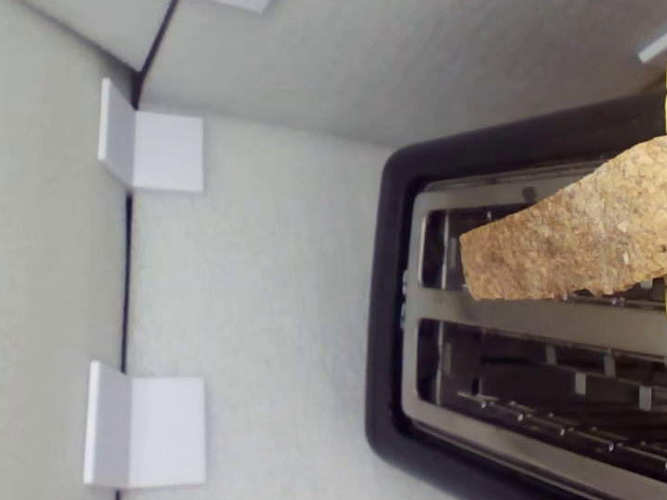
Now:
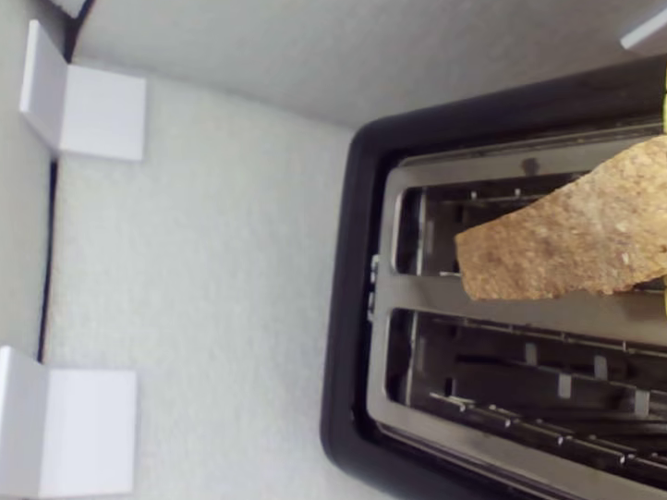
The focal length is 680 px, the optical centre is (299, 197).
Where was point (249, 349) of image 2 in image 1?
[306, 356]
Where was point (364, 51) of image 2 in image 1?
[396, 80]
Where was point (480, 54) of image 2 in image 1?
[505, 75]
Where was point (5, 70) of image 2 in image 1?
[83, 124]
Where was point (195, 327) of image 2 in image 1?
[256, 337]
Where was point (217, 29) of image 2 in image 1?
[262, 71]
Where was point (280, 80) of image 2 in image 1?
[322, 110]
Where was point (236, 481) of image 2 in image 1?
[300, 474]
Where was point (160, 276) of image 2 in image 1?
[223, 293]
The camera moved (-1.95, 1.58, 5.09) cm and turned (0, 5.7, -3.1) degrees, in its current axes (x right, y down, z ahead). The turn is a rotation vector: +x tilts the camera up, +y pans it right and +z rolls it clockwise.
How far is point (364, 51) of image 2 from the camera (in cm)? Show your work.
In image 1: (396, 80)
Lens distortion: small
Without the rotation = (396, 80) rotated by (0, -5.7, 3.1) degrees = (334, 85)
Shift in y = 85 - 51 = 34 px
Pixels from centre = 85 - 197 = -112 px
Depth = (focal length × move down - pixels from centre × move ahead) / shift = (680 × 1.58 - (-112) × 5.09) / 34 = (1074.4 - (-570.08)) / 34 = 1644.48 / 34 = 48.4 cm
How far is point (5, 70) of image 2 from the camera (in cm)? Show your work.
In image 1: (83, 124)
Lens distortion: small
Without the rotation = (83, 124) rotated by (0, -5.7, 3.1) degrees = (10, 107)
Shift in y = 107 - 70 = 37 px
Pixels from centre = 107 - 197 = -90 px
Depth = (focal length × move down - pixels from centre × move ahead) / shift = (680 × 1.58 - (-90) × 5.09) / 37 = (1074.4 - (-458.1)) / 37 = 1532.5 / 37 = 41.4 cm
